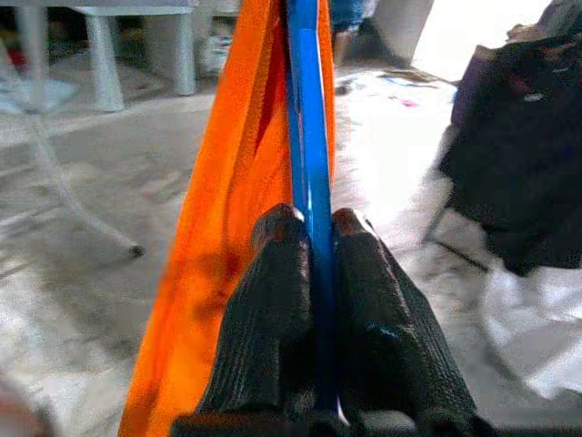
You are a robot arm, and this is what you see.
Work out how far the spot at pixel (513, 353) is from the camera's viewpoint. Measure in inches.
The distance from the camera to the spot at pixel (513, 353) is 32.3 in.
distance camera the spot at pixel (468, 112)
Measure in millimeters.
Seen from the camera, the spot at pixel (468, 112) lies at a depth of 862 mm.
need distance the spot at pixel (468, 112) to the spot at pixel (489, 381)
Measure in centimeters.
The distance from the spot at pixel (468, 112) to the spot at pixel (489, 381) is 67.1 cm.
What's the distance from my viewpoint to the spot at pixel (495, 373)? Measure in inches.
The distance between the lens and the spot at pixel (495, 373) is 37.5 in.
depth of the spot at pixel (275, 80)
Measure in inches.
The camera sees the spot at pixel (275, 80) at a depth of 4.9 in.
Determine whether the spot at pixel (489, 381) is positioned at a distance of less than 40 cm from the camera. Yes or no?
No
